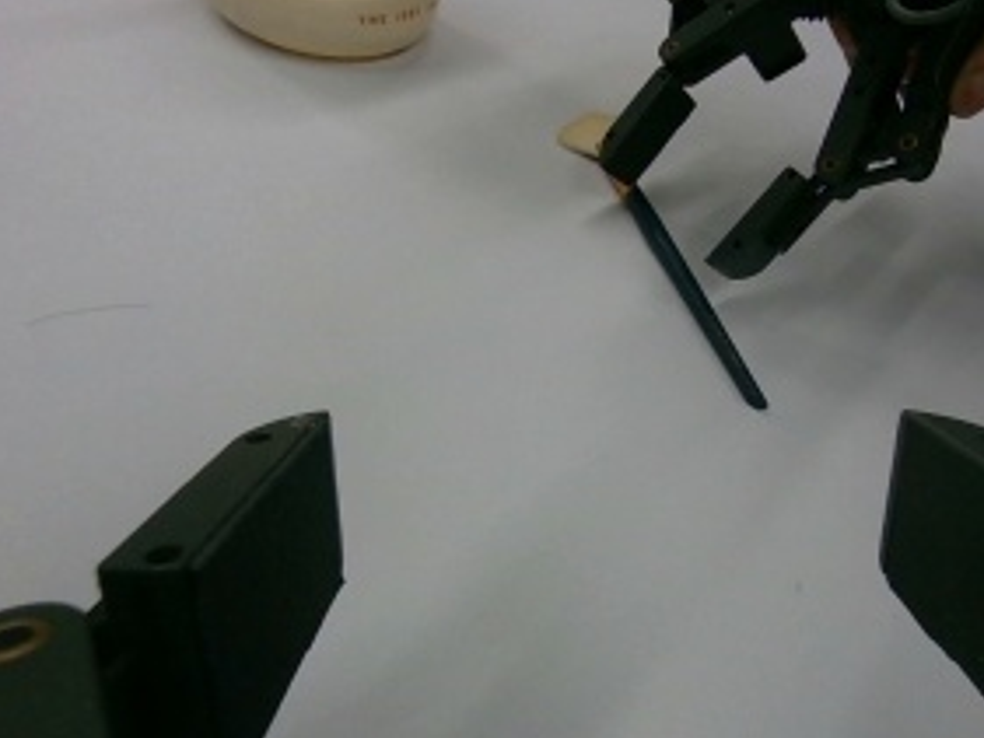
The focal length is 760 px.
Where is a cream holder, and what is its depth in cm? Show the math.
Pixel: (323, 19)
Edge pixels: (225, 20), (432, 20)
Span in pixels = 432 − 225 = 207 px
Physical span ≈ 8.5 cm
Depth = focal length × physical span / span in pixels = 760 × 8.5 / 207 = 31.2 cm
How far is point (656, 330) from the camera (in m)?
0.25
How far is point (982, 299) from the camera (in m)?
0.31
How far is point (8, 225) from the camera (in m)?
0.22
